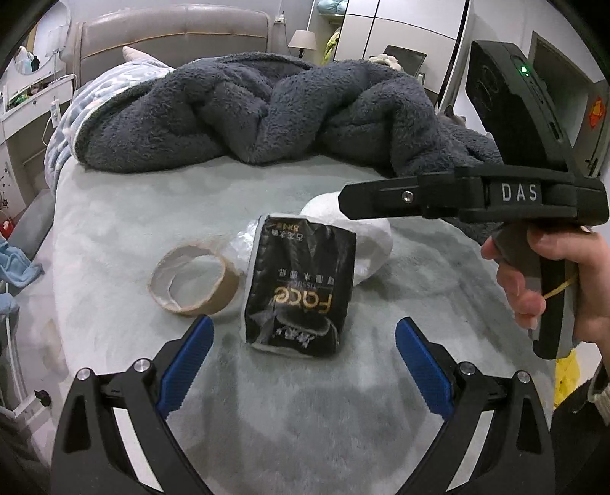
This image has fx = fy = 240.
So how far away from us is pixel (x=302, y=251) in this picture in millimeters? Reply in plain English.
Pixel (x=302, y=251) lies at roughly 120 mm from the camera.
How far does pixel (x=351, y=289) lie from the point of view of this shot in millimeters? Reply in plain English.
Pixel (x=351, y=289) has a depth from the camera of 131 mm.
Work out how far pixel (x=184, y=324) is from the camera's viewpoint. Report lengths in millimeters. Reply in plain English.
Pixel (x=184, y=324) appears at a camera distance of 128 mm.
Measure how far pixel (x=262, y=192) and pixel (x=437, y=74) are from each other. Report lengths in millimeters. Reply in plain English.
The distance from pixel (x=262, y=192) to pixel (x=437, y=74) is 2049 mm.
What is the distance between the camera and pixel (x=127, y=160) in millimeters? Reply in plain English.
The camera's distance to pixel (x=127, y=160) comes out to 215 mm.
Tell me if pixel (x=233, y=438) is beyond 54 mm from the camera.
yep
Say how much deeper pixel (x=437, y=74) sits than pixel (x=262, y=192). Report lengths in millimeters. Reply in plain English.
How much farther pixel (x=437, y=74) is than pixel (x=262, y=192) from the camera: 1002 mm.
